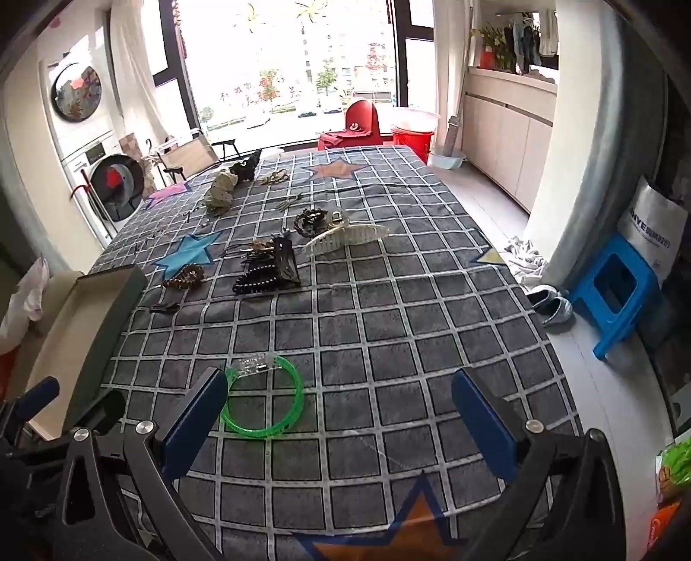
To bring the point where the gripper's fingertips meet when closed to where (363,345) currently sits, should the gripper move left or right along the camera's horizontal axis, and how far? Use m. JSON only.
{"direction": "right", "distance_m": 0.021}

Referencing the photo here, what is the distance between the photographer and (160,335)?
26.2cm

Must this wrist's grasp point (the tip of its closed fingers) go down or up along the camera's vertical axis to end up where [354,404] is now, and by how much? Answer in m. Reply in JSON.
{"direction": "down", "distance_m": 0.050}

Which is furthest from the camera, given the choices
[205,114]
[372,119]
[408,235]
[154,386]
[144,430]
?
[205,114]

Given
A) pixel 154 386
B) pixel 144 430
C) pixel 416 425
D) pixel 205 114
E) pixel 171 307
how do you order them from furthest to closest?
1. pixel 205 114
2. pixel 171 307
3. pixel 154 386
4. pixel 416 425
5. pixel 144 430

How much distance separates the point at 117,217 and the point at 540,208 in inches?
99.96

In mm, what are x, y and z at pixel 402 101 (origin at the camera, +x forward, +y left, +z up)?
(1697, -523, 1579)

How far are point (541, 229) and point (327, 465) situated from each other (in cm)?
137.8

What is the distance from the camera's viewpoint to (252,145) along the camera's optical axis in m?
1.942

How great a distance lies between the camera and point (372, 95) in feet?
5.615

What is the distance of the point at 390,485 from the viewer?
150mm

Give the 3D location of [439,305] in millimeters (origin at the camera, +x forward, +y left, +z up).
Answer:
(255, -103, -11)

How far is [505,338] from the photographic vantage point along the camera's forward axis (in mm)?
215

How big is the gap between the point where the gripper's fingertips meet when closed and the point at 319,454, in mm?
93

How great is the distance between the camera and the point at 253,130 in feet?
6.050

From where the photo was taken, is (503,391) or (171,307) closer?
(503,391)

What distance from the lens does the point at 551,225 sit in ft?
2.989

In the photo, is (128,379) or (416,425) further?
(128,379)

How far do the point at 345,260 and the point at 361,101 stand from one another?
173.1cm

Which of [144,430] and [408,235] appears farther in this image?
[408,235]

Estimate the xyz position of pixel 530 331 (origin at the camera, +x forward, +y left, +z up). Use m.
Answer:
(0.212, -0.191, -0.036)

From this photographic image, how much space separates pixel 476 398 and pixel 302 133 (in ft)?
7.680

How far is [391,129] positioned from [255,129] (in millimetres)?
1111

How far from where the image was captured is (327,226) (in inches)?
14.22

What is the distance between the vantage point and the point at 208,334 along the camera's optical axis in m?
0.256

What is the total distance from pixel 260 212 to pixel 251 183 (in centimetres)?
15.3

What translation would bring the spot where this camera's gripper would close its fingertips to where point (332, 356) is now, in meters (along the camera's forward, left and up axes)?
(0.100, 0.006, -0.017)
